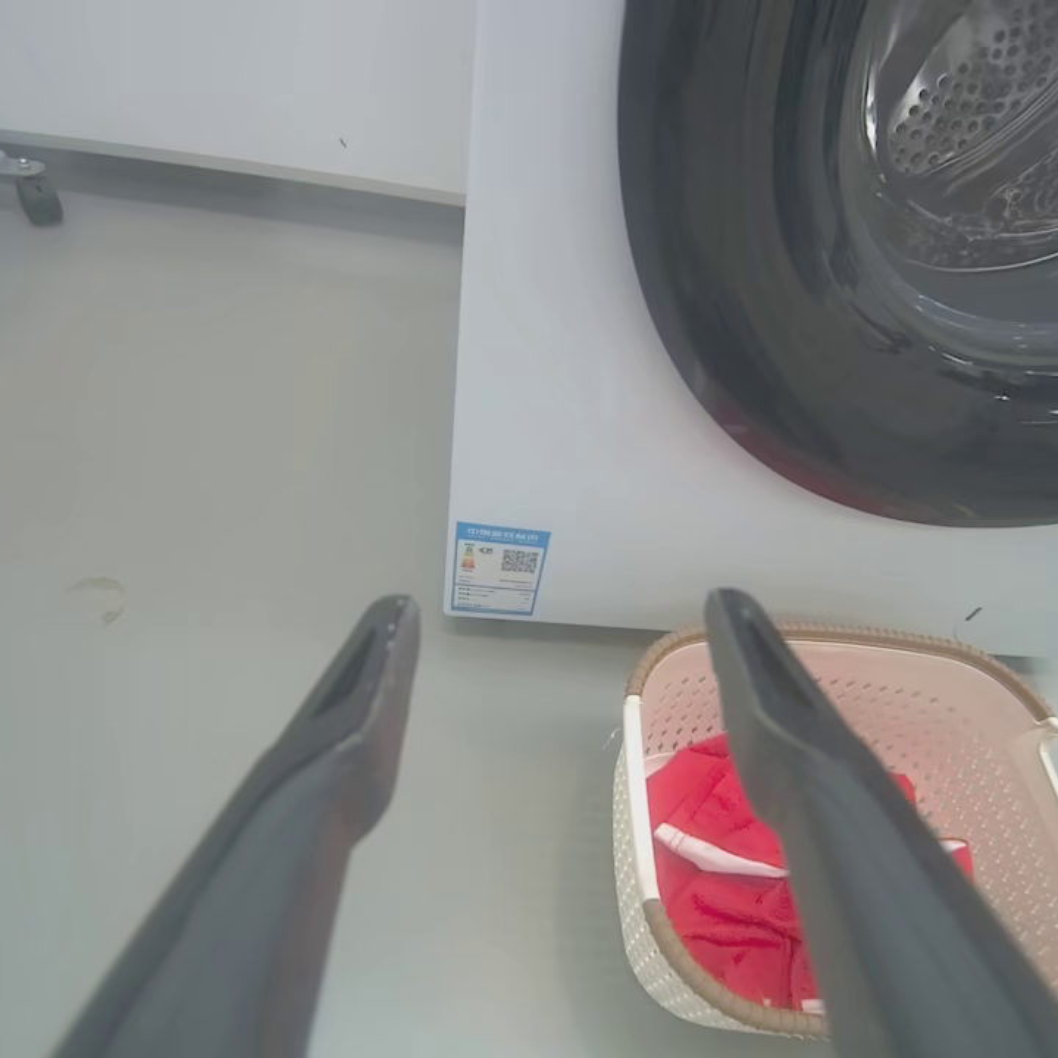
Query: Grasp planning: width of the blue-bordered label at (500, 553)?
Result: 6.6 cm
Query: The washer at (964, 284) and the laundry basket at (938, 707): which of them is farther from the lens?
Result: the laundry basket
